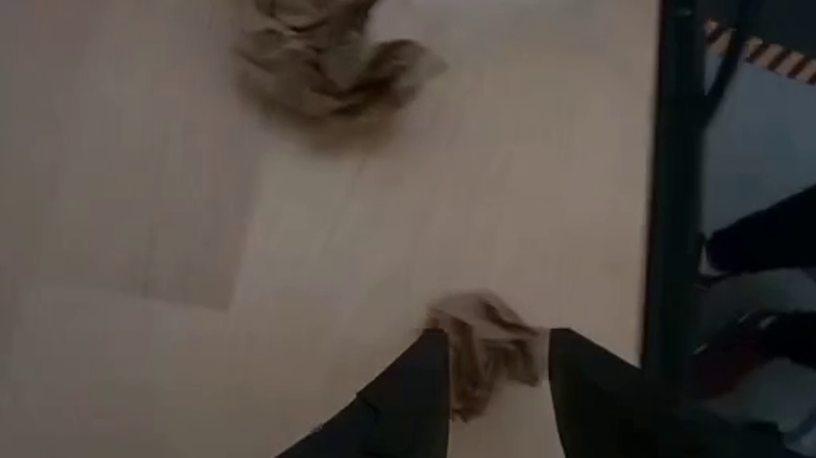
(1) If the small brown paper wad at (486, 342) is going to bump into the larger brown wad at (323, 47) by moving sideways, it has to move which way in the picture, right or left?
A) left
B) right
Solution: A
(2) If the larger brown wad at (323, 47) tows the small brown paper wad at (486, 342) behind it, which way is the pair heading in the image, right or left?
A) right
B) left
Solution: B
